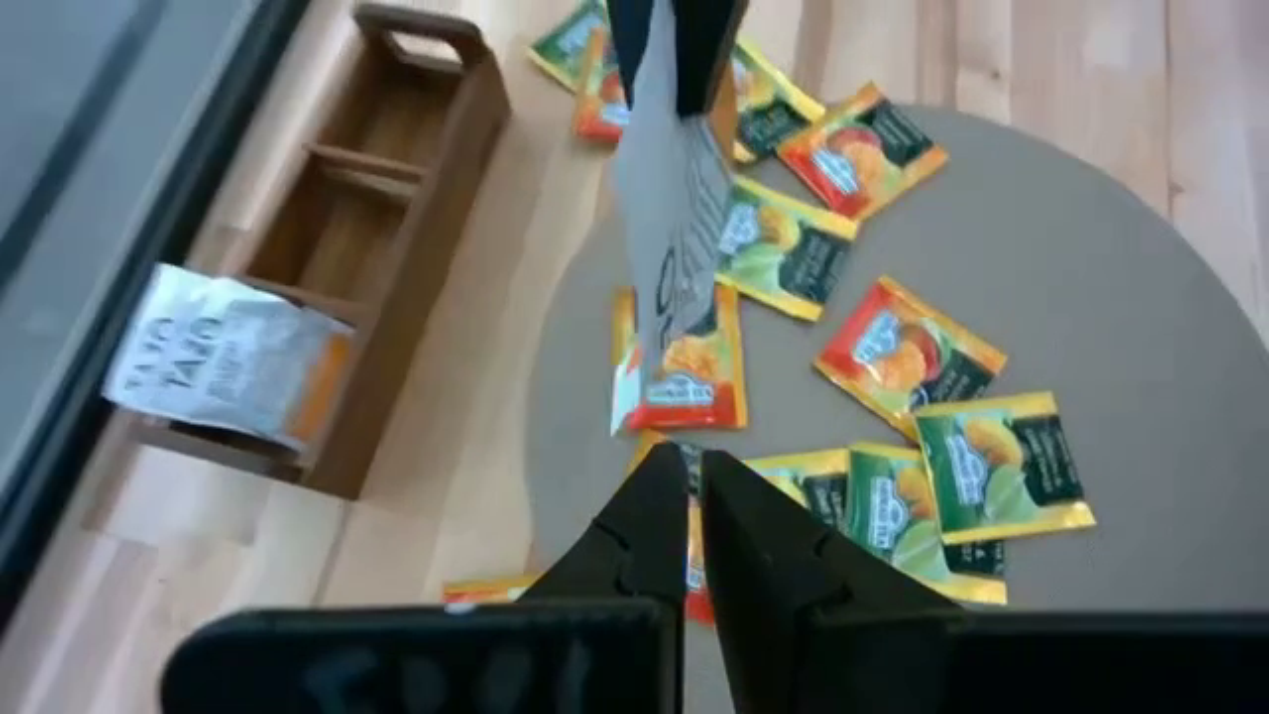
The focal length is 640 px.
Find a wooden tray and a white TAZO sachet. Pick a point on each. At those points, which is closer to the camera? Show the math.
Wooden tray: pixel (359, 238), depth ≈ 35.0 cm
White TAZO sachet: pixel (230, 357), depth ≈ 28.3 cm
Depths: 28.3 < 35.0
Closer to the camera: white TAZO sachet
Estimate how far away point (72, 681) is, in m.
0.288
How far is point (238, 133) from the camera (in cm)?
38.0
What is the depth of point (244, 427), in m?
0.286
